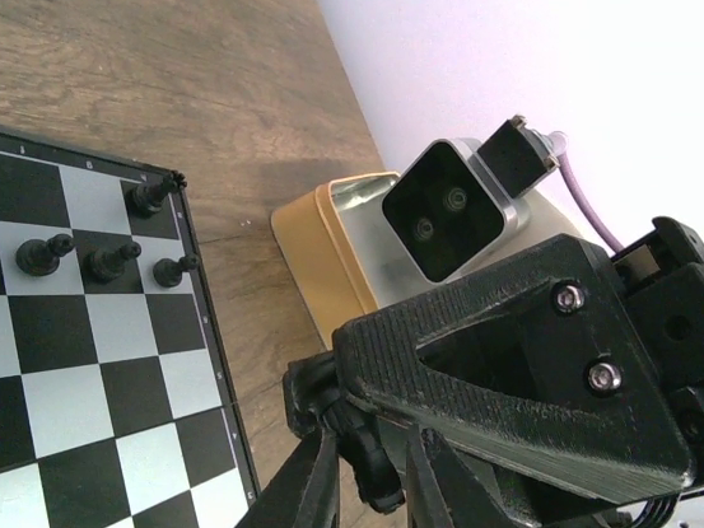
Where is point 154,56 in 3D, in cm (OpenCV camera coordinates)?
(-13.7, -14.4, 35.3)

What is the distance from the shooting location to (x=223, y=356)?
0.282 metres

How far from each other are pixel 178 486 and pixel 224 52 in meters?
0.352

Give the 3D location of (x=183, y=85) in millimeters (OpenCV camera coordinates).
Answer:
(-122, -129, 368)

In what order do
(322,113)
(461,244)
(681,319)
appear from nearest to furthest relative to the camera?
1. (681,319)
2. (461,244)
3. (322,113)

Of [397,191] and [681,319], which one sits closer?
[681,319]

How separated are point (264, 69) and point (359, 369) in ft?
1.477

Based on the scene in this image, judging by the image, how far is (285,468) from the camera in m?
0.074

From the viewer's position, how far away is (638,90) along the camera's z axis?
58.9cm

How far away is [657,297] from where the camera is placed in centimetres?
12.5

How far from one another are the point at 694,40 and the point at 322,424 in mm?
673

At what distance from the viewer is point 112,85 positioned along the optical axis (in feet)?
1.016

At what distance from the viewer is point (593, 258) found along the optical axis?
12.8 centimetres

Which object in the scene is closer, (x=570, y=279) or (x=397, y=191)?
(x=570, y=279)

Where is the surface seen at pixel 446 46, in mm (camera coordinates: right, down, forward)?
(127, -294, 674)

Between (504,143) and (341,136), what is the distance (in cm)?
42.8

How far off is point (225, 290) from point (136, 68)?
158mm

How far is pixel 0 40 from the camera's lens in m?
0.256

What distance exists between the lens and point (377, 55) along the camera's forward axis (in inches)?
28.17

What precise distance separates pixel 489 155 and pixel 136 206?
0.609ft

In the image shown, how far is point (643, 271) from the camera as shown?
13.7 cm

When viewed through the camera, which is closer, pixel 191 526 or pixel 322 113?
pixel 191 526

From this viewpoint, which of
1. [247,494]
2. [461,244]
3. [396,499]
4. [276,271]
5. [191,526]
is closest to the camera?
[396,499]
